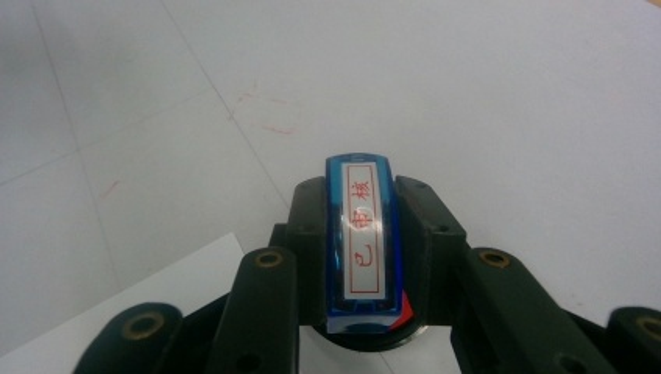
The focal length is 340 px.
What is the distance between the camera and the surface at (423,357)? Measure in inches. 5.6 in
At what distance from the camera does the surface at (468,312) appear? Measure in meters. 0.070 m
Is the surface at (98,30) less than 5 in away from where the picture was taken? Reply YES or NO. NO
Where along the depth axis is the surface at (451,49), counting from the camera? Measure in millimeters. 230 mm
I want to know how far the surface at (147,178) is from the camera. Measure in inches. 7.6 in
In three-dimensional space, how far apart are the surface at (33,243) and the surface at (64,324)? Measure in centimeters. 5.3 cm
